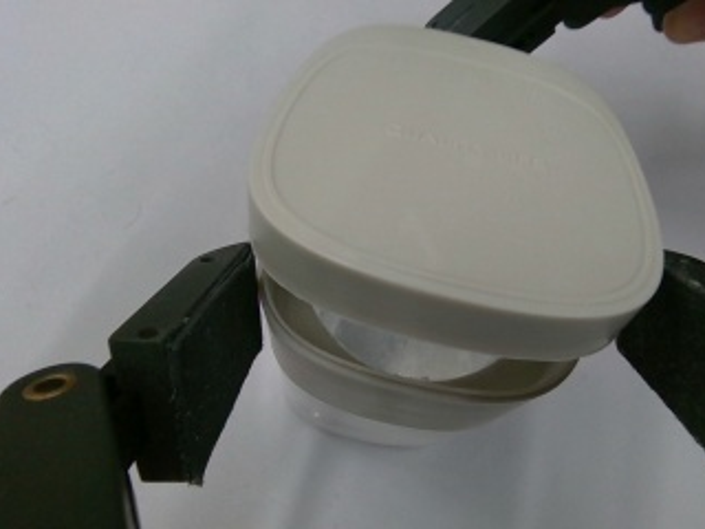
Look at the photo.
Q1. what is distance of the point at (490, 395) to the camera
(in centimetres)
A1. 8.0 centimetres

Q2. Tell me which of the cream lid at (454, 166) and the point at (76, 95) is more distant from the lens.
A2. The point at (76, 95)

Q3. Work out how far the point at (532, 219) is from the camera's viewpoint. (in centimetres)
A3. 7.6 centimetres

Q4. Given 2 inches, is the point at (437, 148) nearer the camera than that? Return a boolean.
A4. False

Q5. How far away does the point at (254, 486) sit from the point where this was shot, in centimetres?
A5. 17.4 centimetres

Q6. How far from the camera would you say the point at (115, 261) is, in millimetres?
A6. 209 millimetres

